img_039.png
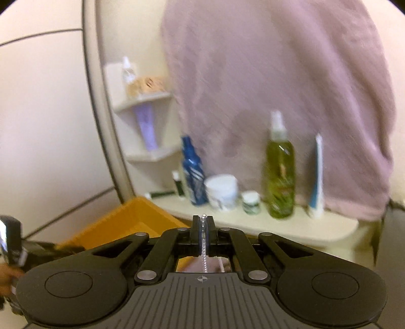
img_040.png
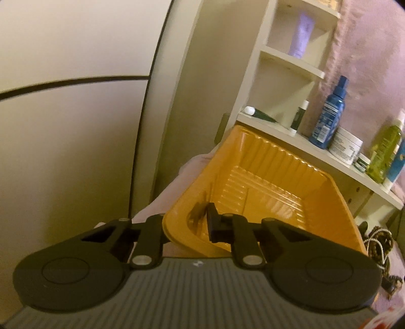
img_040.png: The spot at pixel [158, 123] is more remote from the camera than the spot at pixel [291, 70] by 12.9 centimetres.
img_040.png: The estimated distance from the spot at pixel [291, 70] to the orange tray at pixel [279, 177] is 22.1 centimetres.
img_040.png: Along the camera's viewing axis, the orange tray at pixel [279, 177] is 31.5 centimetres out.
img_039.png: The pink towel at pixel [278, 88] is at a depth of 27.0 centimetres.
